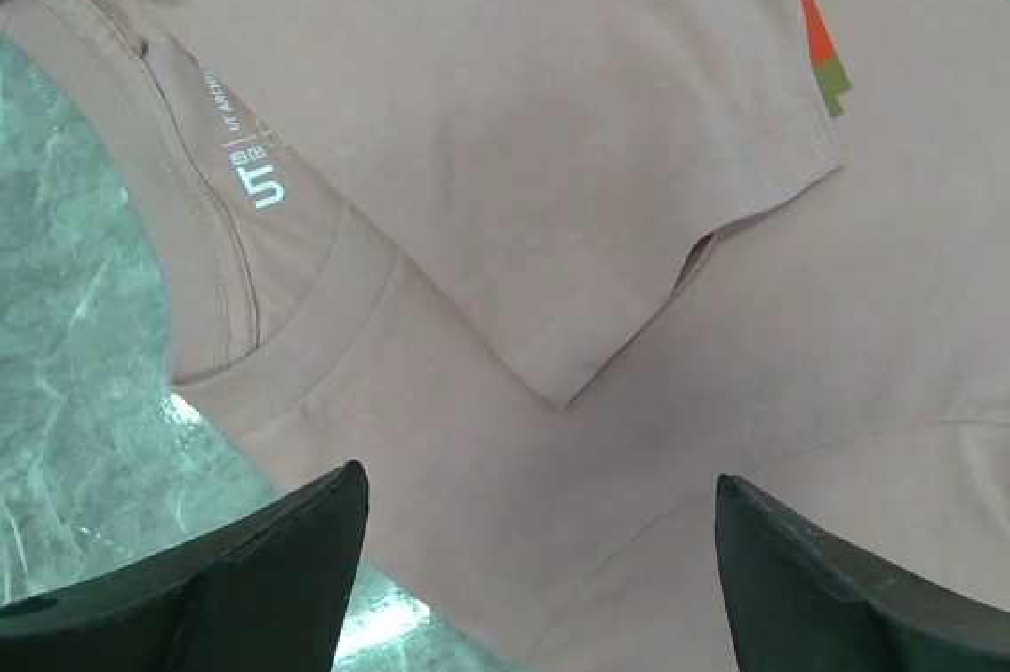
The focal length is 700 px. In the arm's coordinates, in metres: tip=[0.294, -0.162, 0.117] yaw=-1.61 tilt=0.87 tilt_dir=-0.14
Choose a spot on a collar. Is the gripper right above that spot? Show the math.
Collar: at (249, 312)
Going straight down, the gripper lands at: (517, 447)
Error right in the image ≈ -0.093 m
Error up in the image ≈ 0.046 m
Image right, in the arm's axes = (cos(yaw), sin(yaw)) = (cos(-1.61), sin(-1.61)) = (-0.039, -0.999)
Image up, in the arm's axes = (-sin(yaw), cos(yaw)) = (0.999, -0.039)
Move = error right * image right + error up * image up = -0.093 * (-0.039, -0.999) + 0.046 * (0.999, -0.039) = (0.050, 0.091) m
Target = tip + move = (0.294, -0.162) + (0.050, 0.091) = (0.344, -0.071) m
Distance to move = sqrt(0.050^2 + 0.091^2) = 0.104 m
Lined up (within 0.02 m)? 0.104 >= 0.02, so no
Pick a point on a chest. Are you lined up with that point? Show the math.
Chest: at (587, 205)
Going straight down, the gripper lands at: (517, 447)
Error right in the image ≈ 0.023 m
Error up in the image ≈ 0.086 m
Image right, in the arm's axes = (cos(yaw), sin(yaw)) = (cos(-1.61), sin(-1.61)) = (-0.039, -0.999)
Image up, in the arm's axes = (-sin(yaw), cos(yaw)) = (0.999, -0.039)
Move = error right * image right + error up * image up = 0.023 * (-0.039, -0.999) + 0.086 * (0.999, -0.039) = (0.085, -0.026) m
Target = tip + move = (0.294, -0.162) + (0.085, -0.026) = (0.379, -0.188) m
Distance to move = sqrt(0.085^2 + (-0.026)^2) = 0.089 m
Lined up (within 0.02 m)? 0.089 >= 0.02, so no
